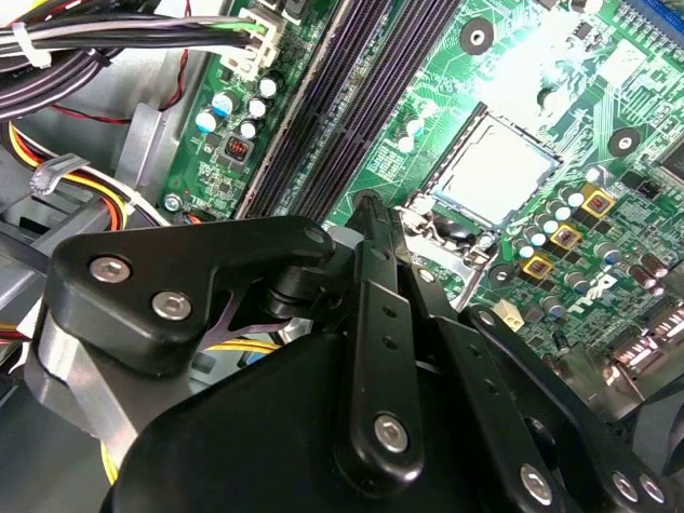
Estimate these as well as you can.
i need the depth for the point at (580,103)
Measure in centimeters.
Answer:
Approximately 16.4cm.
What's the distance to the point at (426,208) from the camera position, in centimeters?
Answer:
It's 18.7cm away.
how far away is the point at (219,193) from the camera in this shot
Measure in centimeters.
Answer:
Maybe 18.8cm.
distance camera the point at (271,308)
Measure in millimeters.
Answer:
Maybe 110mm.
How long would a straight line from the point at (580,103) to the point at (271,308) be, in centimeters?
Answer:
About 14.3cm apart.
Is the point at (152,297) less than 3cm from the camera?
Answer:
No.
